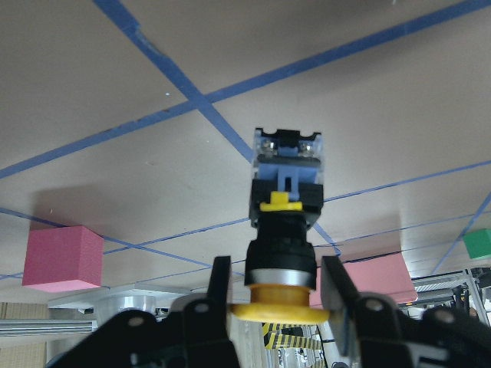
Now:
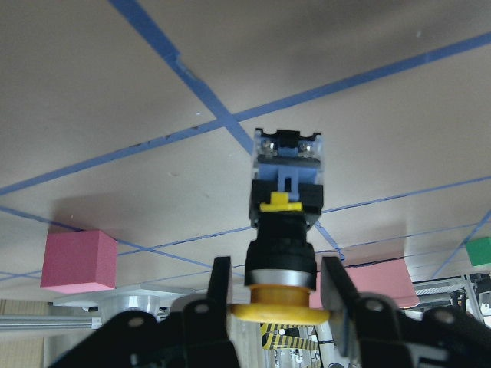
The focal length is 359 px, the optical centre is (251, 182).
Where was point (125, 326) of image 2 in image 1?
on the gripper
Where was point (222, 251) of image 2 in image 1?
[215, 247]
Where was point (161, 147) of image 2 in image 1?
[134, 133]
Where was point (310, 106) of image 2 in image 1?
[286, 84]
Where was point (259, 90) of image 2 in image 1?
[230, 66]
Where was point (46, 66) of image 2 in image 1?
out of view
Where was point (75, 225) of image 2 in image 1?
[57, 221]
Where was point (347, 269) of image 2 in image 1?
[345, 266]
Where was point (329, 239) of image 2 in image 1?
[322, 233]
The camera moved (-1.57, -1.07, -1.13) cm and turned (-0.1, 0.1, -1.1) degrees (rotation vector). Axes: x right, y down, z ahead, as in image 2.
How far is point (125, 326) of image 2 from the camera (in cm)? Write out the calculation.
In image 1: it moves with the camera, so can't triangulate
Depth ~ 9.8 cm
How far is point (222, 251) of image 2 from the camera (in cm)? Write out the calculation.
In image 1: (215, 247)
Lens distortion: small
With the camera's turn undone = (215, 247) rotated by (0.1, -0.1, 1.1) degrees = (213, 246)
Shift in x = 213 - 222 = -9 px, too small to triangulate
Depth ~ 57.2 cm
